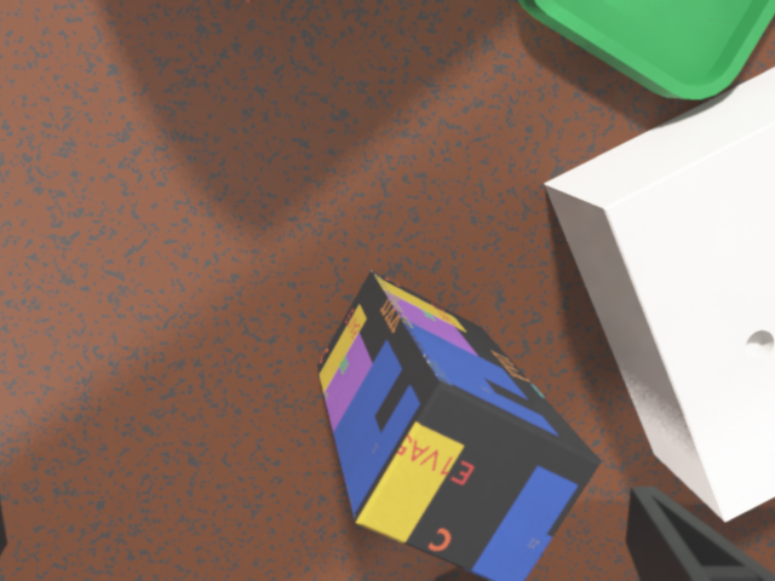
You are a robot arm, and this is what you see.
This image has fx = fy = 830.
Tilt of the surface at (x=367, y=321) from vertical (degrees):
0
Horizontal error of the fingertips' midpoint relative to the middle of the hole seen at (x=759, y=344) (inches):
5
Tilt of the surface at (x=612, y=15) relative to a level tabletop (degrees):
0
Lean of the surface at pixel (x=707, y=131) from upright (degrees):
0
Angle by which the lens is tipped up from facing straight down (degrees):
18
